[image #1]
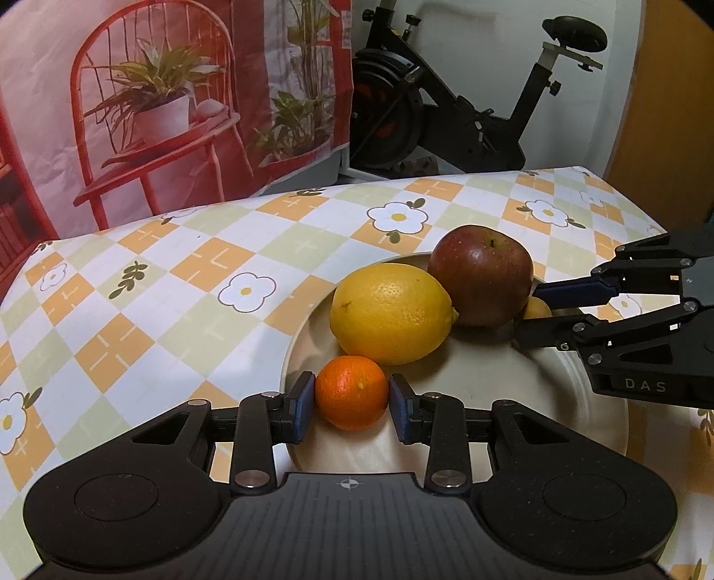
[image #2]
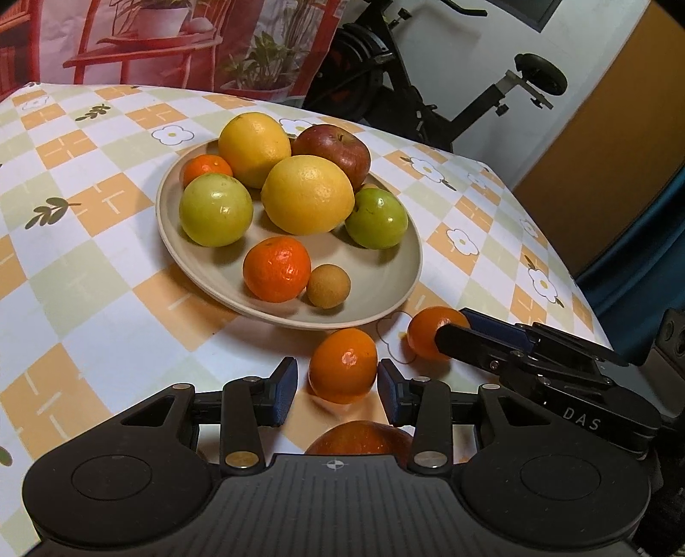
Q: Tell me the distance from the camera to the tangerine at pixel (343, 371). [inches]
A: 5.6
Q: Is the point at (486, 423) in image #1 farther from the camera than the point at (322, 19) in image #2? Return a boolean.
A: false
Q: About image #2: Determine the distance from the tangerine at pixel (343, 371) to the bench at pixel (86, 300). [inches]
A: 5.9
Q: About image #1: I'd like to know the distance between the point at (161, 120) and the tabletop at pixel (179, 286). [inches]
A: 21.6
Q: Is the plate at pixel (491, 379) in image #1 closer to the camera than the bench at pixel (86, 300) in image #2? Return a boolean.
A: false
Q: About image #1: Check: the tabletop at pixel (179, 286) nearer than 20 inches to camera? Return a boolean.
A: true
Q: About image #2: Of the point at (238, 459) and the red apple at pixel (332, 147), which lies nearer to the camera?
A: point at (238, 459)
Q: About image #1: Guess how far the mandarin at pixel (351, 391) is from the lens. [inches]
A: 5.4
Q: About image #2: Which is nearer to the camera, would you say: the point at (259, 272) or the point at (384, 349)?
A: point at (259, 272)
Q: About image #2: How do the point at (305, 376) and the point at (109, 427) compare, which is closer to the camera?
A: point at (109, 427)
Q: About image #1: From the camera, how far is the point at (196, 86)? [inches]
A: 22.6
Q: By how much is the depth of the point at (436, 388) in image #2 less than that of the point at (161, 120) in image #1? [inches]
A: 17.9
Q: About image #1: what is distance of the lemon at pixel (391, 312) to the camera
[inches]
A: 6.2
